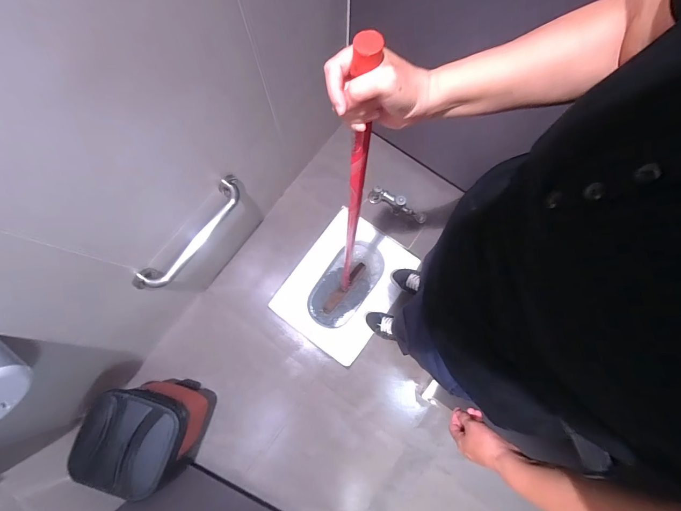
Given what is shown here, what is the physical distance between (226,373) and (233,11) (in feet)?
3.86

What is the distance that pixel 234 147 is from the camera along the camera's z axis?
3.297 feet

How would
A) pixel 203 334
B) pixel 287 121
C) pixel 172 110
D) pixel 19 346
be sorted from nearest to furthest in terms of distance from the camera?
pixel 19 346 < pixel 172 110 < pixel 287 121 < pixel 203 334

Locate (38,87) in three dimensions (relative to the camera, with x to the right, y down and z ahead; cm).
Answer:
(-57.5, -32.1, 59.9)

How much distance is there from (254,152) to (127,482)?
103.8 cm

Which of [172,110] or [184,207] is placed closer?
[172,110]

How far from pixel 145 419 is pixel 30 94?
2.750 feet

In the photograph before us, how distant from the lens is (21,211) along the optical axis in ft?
2.15

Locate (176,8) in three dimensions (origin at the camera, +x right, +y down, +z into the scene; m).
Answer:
(-0.348, -0.525, 0.669)

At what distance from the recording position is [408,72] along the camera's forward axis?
0.30 m

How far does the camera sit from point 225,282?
131.0 cm

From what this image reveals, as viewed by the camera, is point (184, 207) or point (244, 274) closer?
point (184, 207)

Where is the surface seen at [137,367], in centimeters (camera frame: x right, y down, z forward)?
(-78.0, 43.3, 121.0)

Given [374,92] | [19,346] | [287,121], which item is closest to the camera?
[374,92]

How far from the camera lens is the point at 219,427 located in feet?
3.89

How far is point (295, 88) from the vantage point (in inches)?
41.17

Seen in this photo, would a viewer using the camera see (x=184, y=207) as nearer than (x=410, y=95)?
No

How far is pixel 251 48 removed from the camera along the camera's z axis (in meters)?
0.85

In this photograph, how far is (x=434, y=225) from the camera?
4.602 feet

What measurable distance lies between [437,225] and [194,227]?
985mm

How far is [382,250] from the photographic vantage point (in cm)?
135.9

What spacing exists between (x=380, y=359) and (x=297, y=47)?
1.15 metres

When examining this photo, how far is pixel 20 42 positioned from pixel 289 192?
3.033 feet
